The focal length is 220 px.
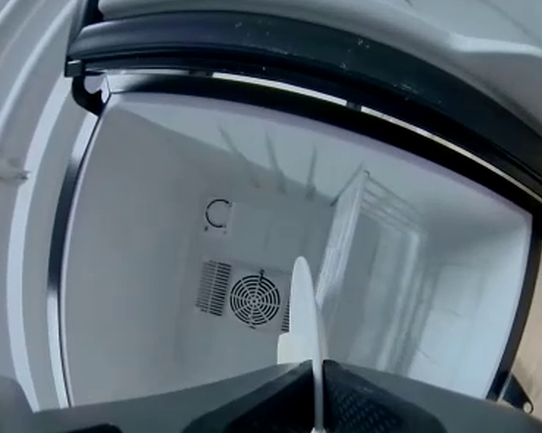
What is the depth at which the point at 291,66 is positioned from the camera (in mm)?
115

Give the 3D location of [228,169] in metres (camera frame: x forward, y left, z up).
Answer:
(0.294, 0.055, 0.061)

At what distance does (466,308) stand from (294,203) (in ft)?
0.93

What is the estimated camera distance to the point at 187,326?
354 mm

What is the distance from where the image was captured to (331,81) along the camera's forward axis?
11.5 centimetres

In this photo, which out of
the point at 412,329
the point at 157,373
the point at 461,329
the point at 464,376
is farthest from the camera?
the point at 157,373

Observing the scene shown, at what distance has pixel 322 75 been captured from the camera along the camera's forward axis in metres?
0.11

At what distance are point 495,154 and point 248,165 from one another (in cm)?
23.0

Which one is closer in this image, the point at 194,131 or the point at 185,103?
the point at 185,103

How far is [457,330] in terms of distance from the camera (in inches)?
6.96

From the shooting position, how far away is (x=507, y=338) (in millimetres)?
113

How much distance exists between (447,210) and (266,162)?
199 mm

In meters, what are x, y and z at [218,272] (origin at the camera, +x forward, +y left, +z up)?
(0.360, 0.088, -0.089)

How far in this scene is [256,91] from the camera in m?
0.16

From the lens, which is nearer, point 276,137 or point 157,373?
point 276,137

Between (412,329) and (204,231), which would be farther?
(204,231)

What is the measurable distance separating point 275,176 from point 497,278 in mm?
276

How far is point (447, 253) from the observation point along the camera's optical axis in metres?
0.24

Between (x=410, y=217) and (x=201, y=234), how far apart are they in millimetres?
318

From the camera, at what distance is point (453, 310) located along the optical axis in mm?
197

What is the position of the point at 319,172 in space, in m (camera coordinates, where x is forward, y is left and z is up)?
(0.221, -0.047, 0.045)

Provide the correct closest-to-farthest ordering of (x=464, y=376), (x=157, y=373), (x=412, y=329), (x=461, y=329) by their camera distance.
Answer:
(x=464, y=376)
(x=461, y=329)
(x=412, y=329)
(x=157, y=373)

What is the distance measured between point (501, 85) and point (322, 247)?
0.30 m
